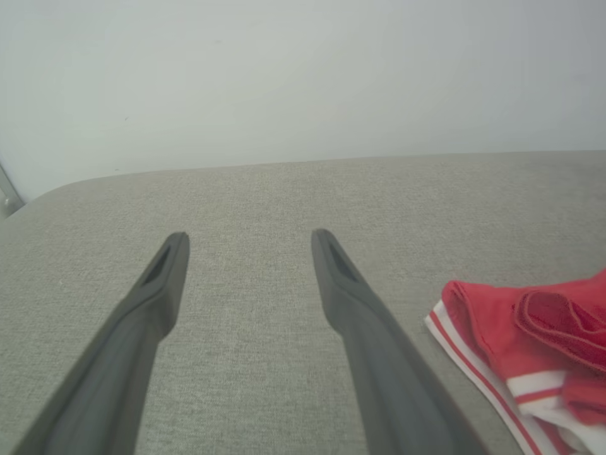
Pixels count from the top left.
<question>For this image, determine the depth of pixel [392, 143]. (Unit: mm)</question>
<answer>638 millimetres</answer>
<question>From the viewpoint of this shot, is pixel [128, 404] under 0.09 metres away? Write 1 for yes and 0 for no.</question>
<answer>1</answer>
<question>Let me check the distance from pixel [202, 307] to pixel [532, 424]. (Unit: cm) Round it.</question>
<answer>20 centimetres</answer>
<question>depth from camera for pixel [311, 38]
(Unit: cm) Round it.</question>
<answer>52 centimetres</answer>
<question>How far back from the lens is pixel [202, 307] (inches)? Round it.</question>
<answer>9 inches</answer>
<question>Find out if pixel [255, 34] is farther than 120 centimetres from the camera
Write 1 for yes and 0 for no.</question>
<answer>0</answer>
